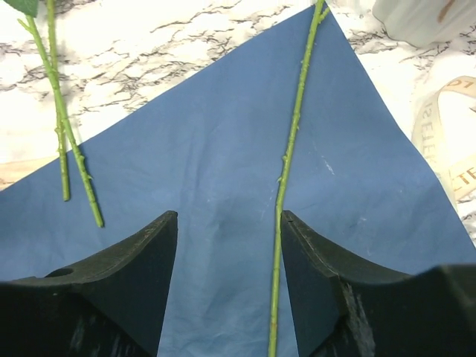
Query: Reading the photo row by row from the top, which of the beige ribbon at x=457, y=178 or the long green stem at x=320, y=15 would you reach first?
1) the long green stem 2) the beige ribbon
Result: 1
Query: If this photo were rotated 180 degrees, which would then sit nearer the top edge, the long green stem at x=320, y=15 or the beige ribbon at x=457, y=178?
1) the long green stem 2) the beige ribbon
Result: 2
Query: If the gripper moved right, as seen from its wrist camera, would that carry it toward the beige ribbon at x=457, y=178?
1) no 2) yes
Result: 2
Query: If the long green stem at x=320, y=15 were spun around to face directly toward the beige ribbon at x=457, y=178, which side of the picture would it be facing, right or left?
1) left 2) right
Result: 2
